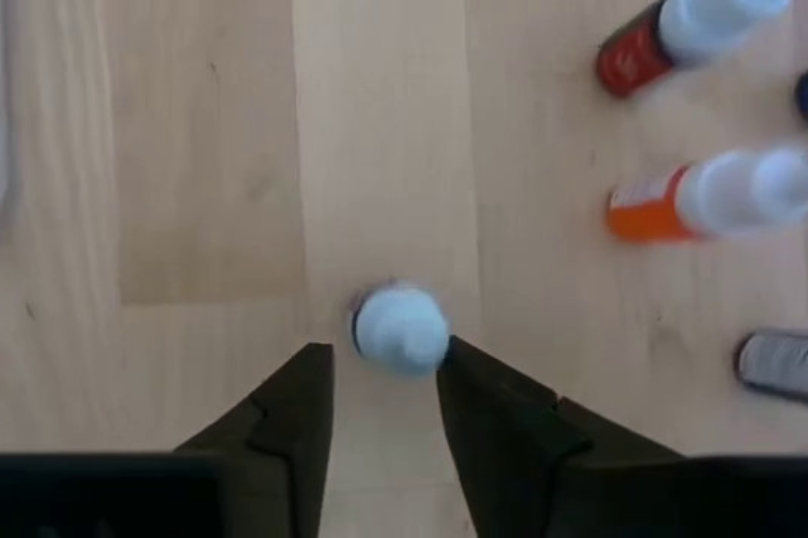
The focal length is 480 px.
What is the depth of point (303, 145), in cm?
12.5
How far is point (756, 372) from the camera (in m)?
0.12
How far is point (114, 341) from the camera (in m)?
0.12
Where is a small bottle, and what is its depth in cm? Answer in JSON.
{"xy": [744, 193], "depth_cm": 9.2}
